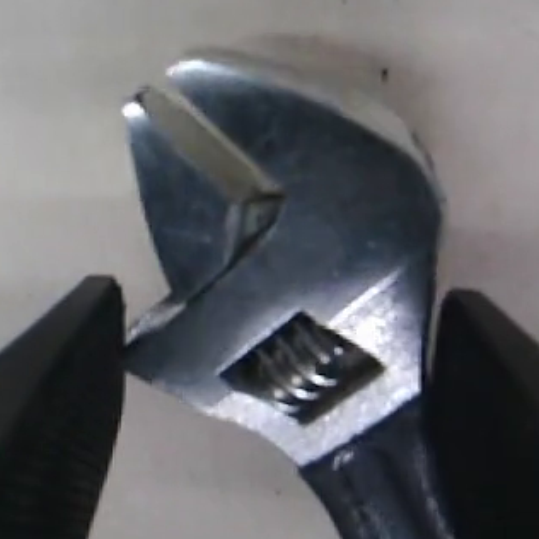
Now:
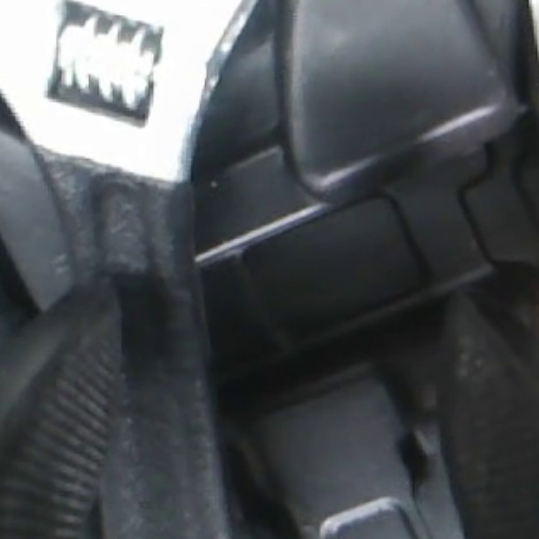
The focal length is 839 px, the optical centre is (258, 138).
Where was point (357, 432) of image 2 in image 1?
out of view
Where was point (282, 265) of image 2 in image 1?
out of view
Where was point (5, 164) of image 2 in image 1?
out of view
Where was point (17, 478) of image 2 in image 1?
on the gripper
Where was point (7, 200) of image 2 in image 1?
out of view
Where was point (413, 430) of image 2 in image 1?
out of view
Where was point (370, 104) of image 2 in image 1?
out of view
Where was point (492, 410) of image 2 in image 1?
on the gripper
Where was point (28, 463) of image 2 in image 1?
on the gripper
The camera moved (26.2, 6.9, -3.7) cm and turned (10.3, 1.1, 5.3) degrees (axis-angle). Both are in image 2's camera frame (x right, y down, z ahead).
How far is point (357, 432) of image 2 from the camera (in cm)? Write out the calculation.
In image 1: out of view, so can't triangulate
Depth ~ 13.5 cm
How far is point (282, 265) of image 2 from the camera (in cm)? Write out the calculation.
In image 1: out of view, so can't triangulate
Depth ~ 14.5 cm
